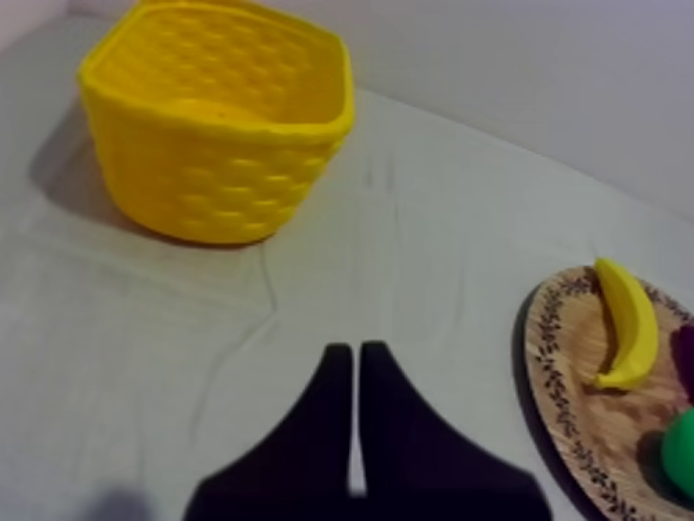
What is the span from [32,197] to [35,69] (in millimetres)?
228

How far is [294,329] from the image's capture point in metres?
0.37

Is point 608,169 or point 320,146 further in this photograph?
point 608,169

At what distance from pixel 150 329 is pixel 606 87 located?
2.091 feet

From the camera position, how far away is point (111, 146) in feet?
1.08

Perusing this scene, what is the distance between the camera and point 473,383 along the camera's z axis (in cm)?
37.9

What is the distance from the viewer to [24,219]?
1.185 ft

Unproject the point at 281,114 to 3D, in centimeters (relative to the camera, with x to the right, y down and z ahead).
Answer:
(-6.4, -14.3, 50.9)

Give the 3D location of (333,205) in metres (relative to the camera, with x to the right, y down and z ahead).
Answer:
(-0.013, -0.050, 0.490)

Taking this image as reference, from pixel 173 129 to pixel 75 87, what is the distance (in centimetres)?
29.3

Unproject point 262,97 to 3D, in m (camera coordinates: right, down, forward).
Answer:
(-0.084, -0.163, 0.515)

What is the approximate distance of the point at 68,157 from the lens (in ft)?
1.40

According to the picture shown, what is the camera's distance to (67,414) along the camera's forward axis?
0.876 feet

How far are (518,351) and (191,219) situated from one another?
0.900 feet

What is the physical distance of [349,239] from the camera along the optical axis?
0.46m

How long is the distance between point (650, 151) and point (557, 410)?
0.52 m

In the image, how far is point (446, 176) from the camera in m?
0.59

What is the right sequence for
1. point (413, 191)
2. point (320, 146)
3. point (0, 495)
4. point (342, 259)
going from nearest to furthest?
point (0, 495)
point (320, 146)
point (342, 259)
point (413, 191)

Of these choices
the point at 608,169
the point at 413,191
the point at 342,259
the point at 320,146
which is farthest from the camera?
the point at 608,169

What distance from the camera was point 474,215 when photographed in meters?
0.55

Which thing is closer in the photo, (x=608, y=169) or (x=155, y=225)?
(x=155, y=225)

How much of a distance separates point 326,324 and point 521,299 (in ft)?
0.64

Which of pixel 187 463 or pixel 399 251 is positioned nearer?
pixel 187 463
